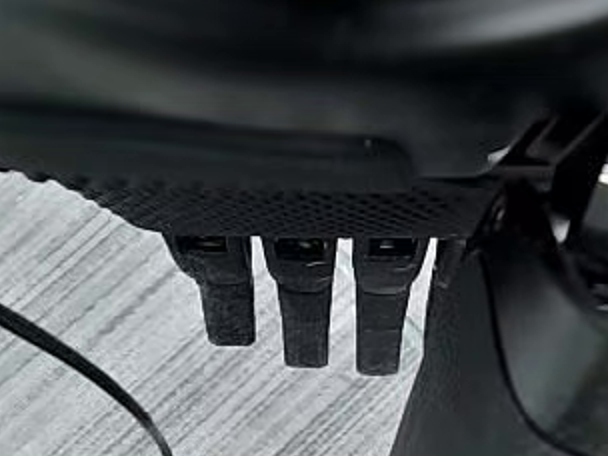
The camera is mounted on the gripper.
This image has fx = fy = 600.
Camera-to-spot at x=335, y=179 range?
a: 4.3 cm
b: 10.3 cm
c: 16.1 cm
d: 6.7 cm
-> d
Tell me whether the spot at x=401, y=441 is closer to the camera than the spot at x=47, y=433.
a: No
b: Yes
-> b
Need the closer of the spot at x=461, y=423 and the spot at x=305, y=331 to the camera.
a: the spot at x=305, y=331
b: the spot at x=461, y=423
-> b
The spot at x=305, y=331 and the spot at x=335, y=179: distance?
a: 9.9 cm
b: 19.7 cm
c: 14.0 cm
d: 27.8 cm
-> c
